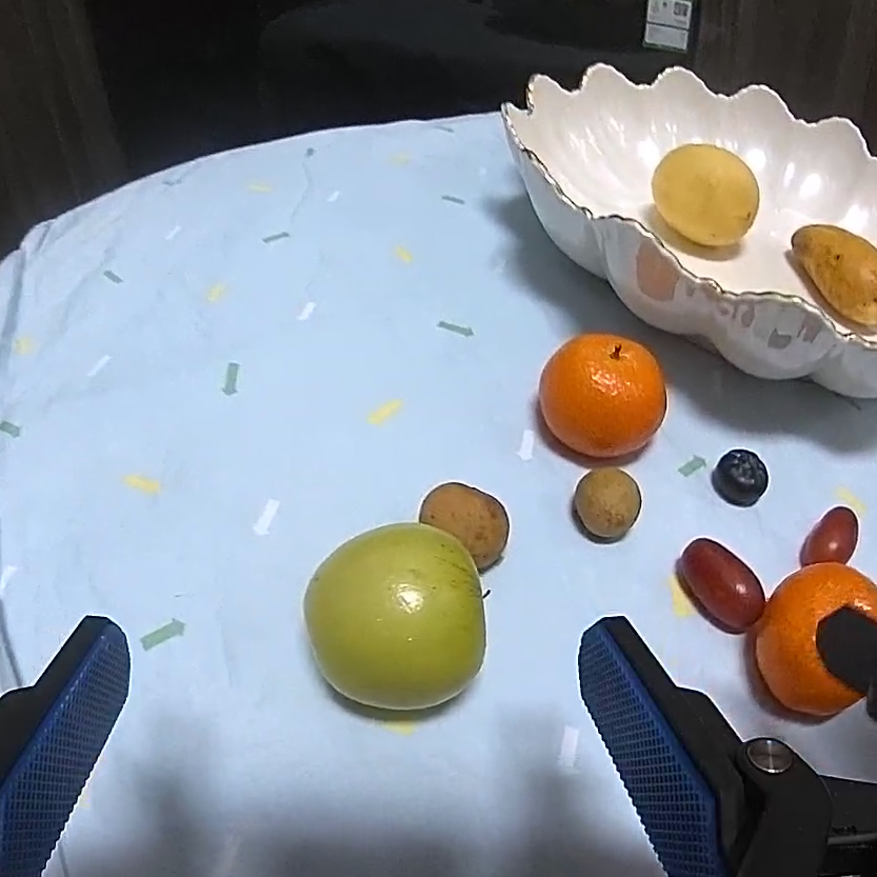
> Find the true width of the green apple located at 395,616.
About 0.043 metres.
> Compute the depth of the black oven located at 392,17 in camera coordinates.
It's 0.493 metres away.
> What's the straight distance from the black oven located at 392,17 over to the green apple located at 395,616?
Approximately 0.555 metres.
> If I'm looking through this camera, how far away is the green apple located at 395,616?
0.143 metres, roughly.
